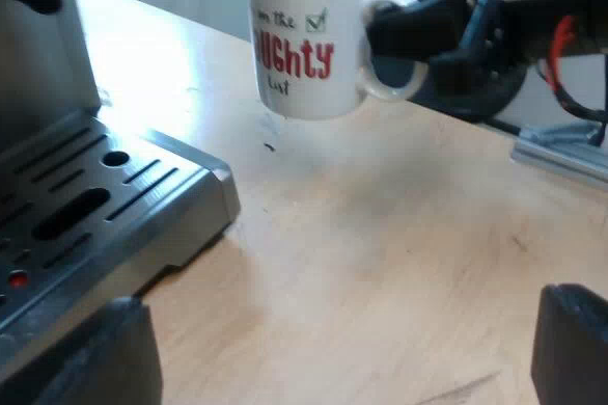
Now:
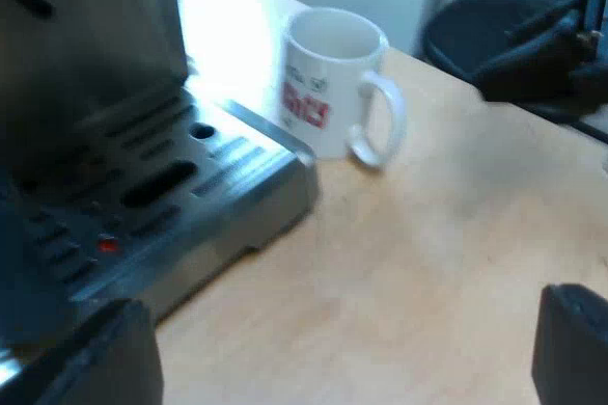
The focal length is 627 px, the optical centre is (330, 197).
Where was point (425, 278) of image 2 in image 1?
[349, 276]
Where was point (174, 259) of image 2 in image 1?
[91, 284]
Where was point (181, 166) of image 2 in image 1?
[93, 195]
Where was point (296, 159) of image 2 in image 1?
[213, 176]
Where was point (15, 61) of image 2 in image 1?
out of view
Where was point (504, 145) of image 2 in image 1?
[417, 144]
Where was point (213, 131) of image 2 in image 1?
[127, 157]
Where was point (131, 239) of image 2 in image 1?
[44, 269]
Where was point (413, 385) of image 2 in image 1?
[342, 378]
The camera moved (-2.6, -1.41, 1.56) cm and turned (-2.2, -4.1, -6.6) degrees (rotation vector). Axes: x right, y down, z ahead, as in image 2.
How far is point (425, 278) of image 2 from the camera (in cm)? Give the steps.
Same point in image 1: (349, 276)
Lens distortion: small
With the camera's turn undone = (349, 276) rotated by (2.2, 4.1, 6.6) degrees = (386, 256)
Parallax in x = 386 - 425 = -39 px
Pixels from centre = 386 - 330 = 56 px
Depth = (focal length * move right - pixels from centre * move ahead) / parallax = (627 * (-2.6) - 56 * 1.56) / (-39) = (-1630.2 - 87.36) / (-39) = -1717.56 / (-39) = 44.0 cm
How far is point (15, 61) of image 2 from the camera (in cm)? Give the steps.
Same point in image 1: out of view, so can't triangulate
Depth by eye ≈ 35.3 cm
